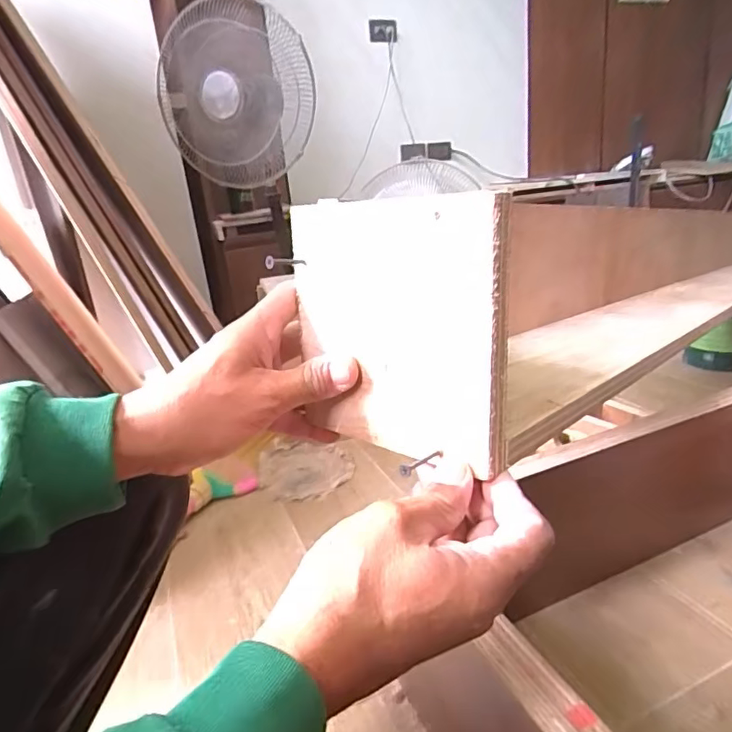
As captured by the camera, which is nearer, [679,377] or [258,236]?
[679,377]

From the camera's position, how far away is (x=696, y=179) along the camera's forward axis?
2014 millimetres

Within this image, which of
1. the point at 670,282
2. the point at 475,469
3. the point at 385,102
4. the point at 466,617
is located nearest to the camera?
the point at 466,617

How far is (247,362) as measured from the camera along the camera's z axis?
32.3cm

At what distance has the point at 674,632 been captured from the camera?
602 millimetres

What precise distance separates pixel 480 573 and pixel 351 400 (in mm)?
145

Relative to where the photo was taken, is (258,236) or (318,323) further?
(258,236)

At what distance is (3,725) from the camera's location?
26.9 cm

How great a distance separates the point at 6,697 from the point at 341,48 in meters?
2.13

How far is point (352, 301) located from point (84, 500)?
0.627ft

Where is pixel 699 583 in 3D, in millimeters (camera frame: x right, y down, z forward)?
(410, 268, 659)

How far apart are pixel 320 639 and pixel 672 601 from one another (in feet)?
1.96

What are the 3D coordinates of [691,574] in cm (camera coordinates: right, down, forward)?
(41.0, 26.3, 67.4)

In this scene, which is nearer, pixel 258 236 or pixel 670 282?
pixel 670 282

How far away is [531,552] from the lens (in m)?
0.25

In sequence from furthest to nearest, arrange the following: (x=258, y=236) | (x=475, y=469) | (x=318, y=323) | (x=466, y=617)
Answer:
(x=258, y=236), (x=318, y=323), (x=475, y=469), (x=466, y=617)

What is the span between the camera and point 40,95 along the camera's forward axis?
40.49 inches

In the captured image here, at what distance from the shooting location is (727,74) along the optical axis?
7.200 ft

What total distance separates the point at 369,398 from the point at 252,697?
0.18m

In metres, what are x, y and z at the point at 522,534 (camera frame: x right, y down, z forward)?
(0.075, 0.081, 0.256)

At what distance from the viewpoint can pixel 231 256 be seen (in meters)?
1.66

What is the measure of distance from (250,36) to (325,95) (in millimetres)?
991

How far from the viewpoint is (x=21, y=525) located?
0.897 feet
